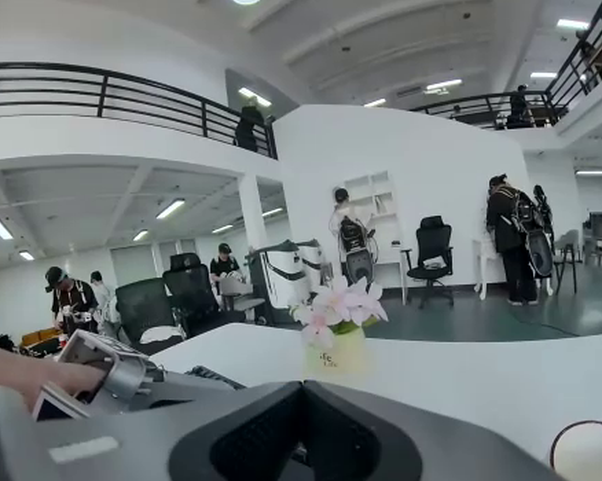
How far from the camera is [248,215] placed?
3122mm

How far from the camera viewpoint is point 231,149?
294.5 centimetres

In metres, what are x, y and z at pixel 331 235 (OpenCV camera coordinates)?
(0.485, -0.082, 3.263)

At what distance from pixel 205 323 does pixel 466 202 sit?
3292 mm

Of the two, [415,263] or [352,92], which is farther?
[352,92]

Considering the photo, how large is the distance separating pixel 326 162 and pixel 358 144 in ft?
1.819

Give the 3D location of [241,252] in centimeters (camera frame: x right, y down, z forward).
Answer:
(-186.7, 33.4, 635.4)

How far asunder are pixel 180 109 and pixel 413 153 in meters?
3.213

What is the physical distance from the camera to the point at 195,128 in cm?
270.0

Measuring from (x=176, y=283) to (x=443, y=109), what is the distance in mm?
5376

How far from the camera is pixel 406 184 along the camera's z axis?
267.7 centimetres

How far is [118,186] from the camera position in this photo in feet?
8.431

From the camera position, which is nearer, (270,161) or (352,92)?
(270,161)

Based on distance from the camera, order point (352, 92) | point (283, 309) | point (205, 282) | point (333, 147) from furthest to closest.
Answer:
point (352, 92) > point (333, 147) > point (283, 309) > point (205, 282)

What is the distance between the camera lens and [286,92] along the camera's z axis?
4459 millimetres

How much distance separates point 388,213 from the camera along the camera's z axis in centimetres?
273.7

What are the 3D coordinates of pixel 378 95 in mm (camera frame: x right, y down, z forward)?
(2241, -4393, 5542)

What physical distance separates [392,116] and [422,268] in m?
2.181

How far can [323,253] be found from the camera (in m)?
3.342

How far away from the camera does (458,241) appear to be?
92.32 inches

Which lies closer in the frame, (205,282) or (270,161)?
(205,282)

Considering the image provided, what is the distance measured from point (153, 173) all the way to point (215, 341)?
303.1 centimetres

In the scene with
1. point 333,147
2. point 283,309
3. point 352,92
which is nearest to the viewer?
point 283,309
